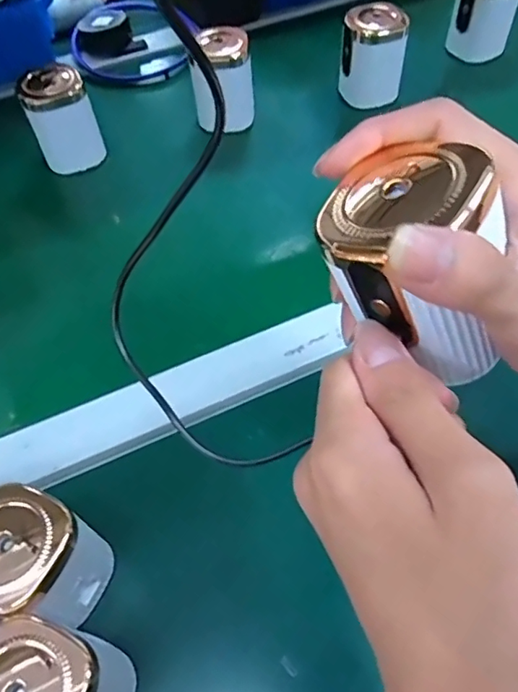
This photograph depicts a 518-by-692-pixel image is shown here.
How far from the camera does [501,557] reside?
13.9cm

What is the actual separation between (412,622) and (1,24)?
0.644m

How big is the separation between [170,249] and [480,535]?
1.447 ft

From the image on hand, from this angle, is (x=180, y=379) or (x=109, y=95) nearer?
(x=180, y=379)

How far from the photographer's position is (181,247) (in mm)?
533

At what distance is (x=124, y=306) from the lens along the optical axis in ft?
1.738

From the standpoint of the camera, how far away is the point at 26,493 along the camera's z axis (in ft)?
0.856

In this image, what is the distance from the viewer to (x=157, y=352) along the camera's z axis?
0.536m

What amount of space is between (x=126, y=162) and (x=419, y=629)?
605mm

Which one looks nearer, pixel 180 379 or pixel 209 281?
pixel 180 379

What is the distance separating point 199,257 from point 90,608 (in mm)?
341

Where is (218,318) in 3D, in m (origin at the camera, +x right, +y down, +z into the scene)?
(-0.041, -0.028, 0.544)

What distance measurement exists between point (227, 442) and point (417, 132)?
8.91 inches

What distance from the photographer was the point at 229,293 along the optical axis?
1.780 feet

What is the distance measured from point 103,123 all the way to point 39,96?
16.7 centimetres

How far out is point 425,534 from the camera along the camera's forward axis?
141 mm

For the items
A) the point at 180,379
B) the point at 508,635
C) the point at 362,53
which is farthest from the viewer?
the point at 362,53

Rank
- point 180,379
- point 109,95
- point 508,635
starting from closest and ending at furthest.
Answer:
1. point 508,635
2. point 180,379
3. point 109,95

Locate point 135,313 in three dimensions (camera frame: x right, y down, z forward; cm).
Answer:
(-12.0, -3.2, 52.8)

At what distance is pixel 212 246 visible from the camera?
1.766 feet

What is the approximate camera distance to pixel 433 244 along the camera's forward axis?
14.4 cm

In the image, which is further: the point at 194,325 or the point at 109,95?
the point at 109,95

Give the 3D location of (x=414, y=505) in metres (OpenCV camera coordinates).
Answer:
(0.042, 0.043, 0.145)
